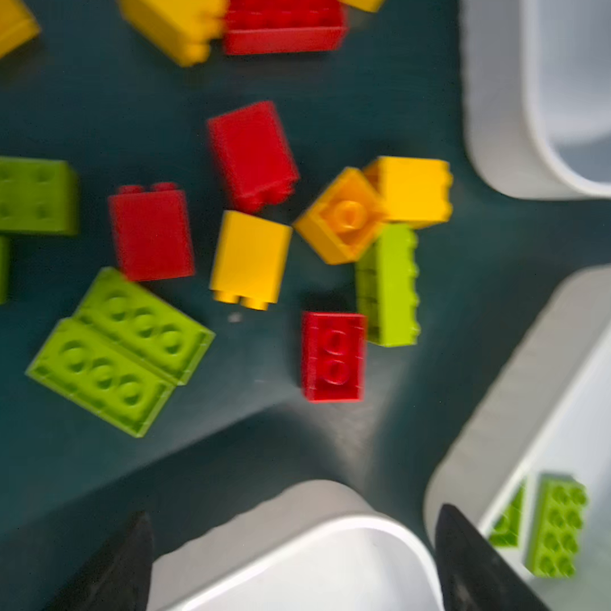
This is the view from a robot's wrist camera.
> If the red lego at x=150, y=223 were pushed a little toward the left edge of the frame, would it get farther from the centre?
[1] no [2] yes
[2] yes
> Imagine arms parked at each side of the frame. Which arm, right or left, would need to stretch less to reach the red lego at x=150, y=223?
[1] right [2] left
[2] left
